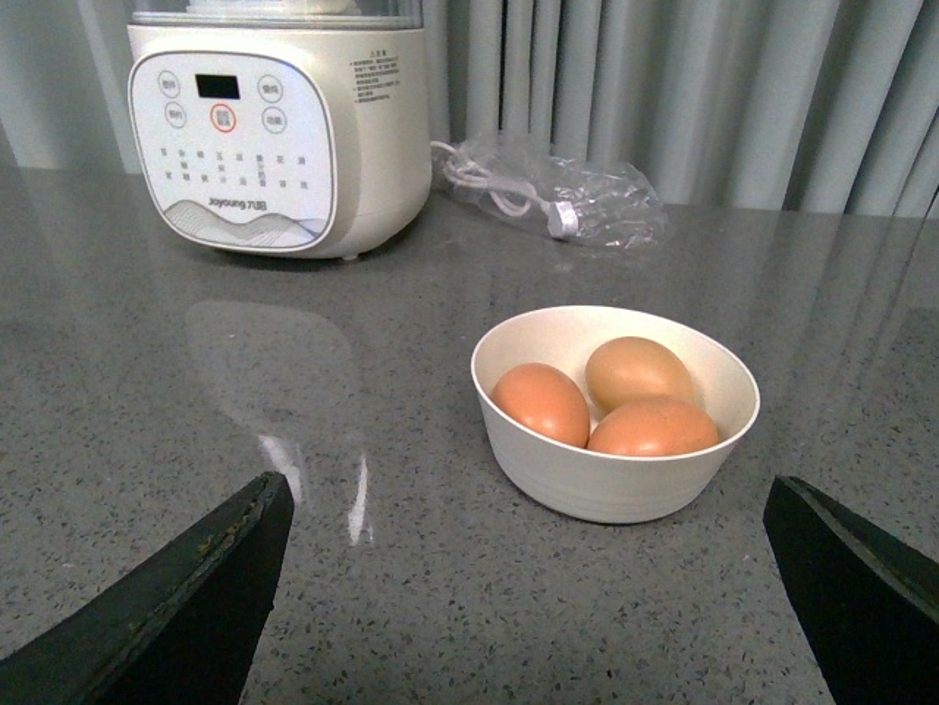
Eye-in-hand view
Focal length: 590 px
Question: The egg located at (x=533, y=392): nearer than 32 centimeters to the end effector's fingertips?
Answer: Yes

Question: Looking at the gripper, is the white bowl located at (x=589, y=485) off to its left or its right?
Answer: Right

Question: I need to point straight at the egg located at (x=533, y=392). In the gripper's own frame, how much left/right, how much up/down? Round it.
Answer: 0.02 meters right, 0.06 meters down

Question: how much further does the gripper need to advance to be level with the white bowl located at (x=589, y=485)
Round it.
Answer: Roughly 0.09 meters

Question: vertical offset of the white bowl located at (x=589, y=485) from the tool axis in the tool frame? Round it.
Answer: 0.08 meters down

